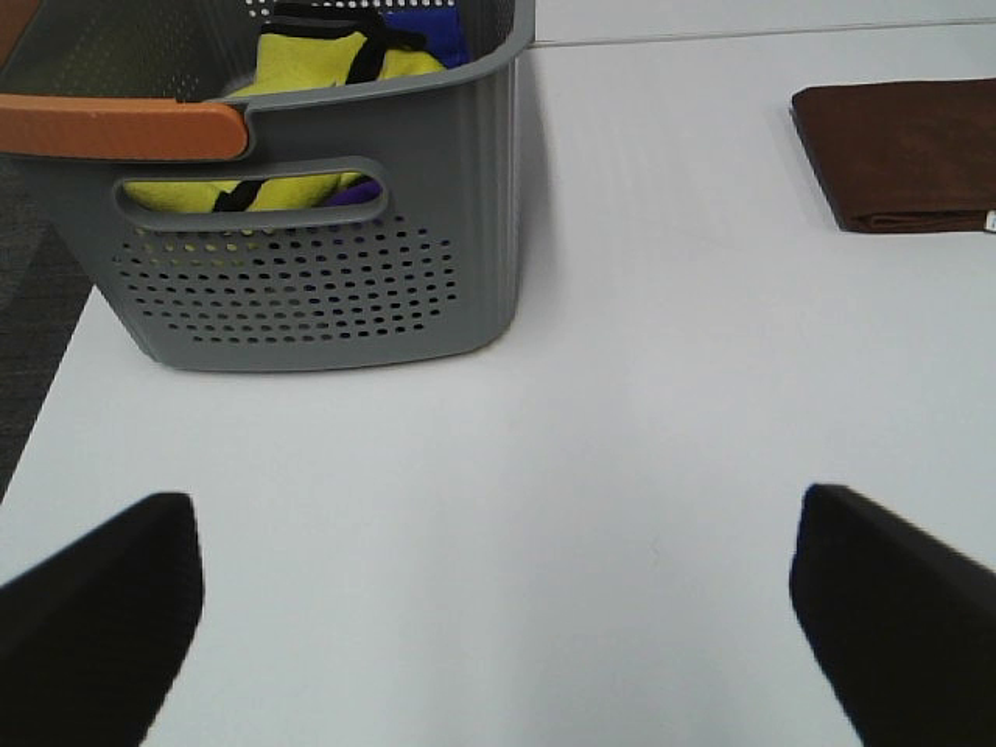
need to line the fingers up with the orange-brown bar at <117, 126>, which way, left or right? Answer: Pretty sure it's left.
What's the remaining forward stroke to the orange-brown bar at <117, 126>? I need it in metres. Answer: Approximately 0.202 m.
